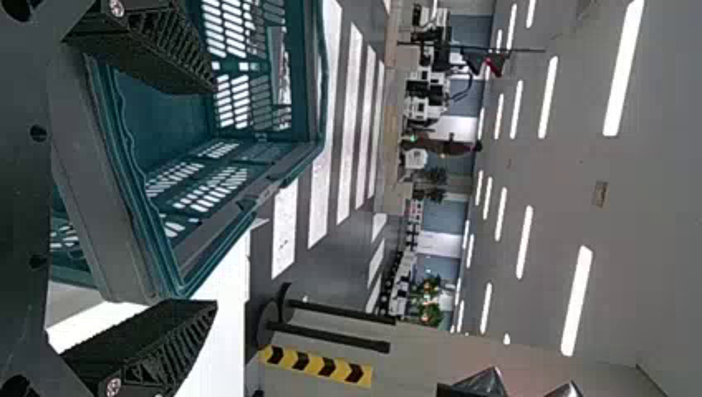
larger camera distance the crate wall @ [106, 181] or the spot at [482, 164]: the spot at [482, 164]
farthest of the spot at [295, 373] and the spot at [143, 265]: the spot at [295, 373]
sensor-to-spot at [65, 291] distance: 0.3 metres
larger camera distance the spot at [325, 293] or the spot at [189, 227]: the spot at [325, 293]
measured depth of the spot at [668, 268]: 2.5 metres
dist the spot at [189, 227] to the spot at [325, 293]: 4.0 metres
